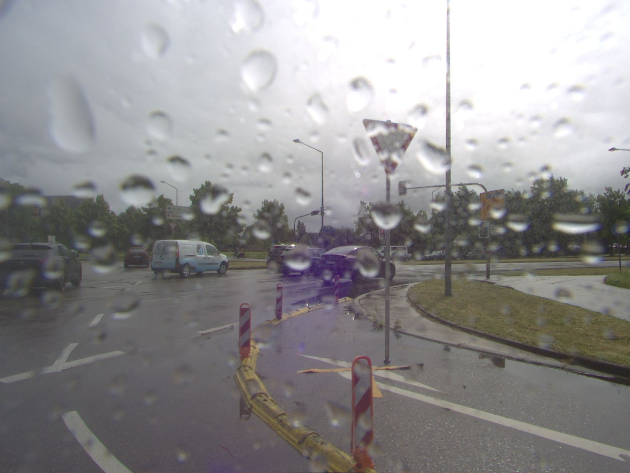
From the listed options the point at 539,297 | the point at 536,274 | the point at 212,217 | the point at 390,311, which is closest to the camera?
the point at 390,311

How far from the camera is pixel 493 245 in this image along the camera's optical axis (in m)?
67.2

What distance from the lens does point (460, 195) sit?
54208mm

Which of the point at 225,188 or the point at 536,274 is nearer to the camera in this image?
the point at 536,274

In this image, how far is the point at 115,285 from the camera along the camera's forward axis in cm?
1467

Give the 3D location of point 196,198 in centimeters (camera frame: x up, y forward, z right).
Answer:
(485, 5254, -1581)

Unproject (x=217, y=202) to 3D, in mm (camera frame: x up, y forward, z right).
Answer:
(4268, 50599, -12533)

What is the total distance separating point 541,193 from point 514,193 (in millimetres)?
6077

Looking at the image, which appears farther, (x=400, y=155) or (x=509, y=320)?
(x=509, y=320)

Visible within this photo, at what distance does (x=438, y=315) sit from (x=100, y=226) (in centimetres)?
6095

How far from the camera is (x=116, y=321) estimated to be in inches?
323

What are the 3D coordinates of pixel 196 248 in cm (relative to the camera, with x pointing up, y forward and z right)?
(-62, 1998, -602)

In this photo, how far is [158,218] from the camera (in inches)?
2196

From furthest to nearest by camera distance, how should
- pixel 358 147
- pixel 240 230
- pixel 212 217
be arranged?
1. pixel 240 230
2. pixel 212 217
3. pixel 358 147

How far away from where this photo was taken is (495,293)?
13.5 m

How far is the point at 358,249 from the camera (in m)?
57.3

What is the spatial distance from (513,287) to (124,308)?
15.0 m

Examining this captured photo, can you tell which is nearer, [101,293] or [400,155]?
[400,155]

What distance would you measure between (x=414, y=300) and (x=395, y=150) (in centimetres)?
656

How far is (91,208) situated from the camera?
5873 cm

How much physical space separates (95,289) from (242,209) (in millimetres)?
42367

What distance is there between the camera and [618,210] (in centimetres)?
7049

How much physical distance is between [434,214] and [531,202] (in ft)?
73.2
